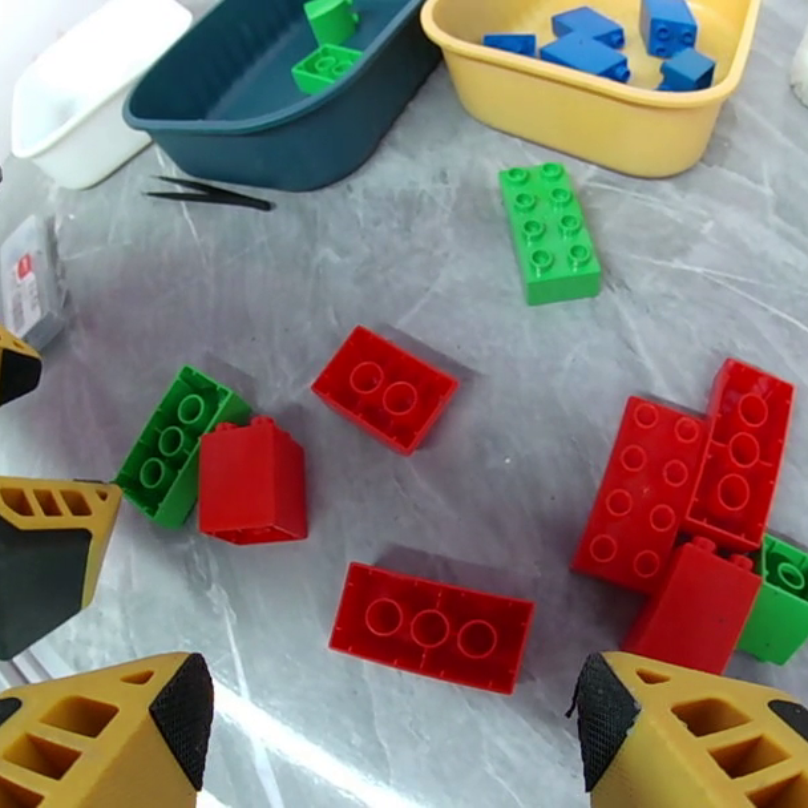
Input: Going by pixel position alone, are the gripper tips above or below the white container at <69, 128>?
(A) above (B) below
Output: (B) below
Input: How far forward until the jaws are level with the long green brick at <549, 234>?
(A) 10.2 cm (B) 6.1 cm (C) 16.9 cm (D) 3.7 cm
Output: (C) 16.9 cm
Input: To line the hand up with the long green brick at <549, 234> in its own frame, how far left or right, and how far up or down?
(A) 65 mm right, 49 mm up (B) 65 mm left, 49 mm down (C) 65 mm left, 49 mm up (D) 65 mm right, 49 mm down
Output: (A) 65 mm right, 49 mm up
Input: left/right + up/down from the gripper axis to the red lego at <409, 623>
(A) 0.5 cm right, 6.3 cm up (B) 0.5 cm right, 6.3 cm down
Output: (B) 0.5 cm right, 6.3 cm down
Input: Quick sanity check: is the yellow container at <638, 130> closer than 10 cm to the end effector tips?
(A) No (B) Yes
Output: (A) No
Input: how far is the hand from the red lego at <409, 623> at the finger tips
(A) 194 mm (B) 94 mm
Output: (B) 94 mm
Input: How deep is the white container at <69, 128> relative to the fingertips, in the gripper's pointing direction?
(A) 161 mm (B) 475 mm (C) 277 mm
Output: (C) 277 mm
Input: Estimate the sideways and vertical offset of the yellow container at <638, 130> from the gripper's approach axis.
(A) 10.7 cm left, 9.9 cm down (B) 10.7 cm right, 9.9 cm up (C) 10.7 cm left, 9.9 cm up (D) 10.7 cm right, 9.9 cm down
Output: (B) 10.7 cm right, 9.9 cm up
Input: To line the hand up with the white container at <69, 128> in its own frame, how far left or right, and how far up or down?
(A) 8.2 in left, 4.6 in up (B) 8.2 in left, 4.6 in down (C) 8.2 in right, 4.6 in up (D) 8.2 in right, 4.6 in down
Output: (A) 8.2 in left, 4.6 in up
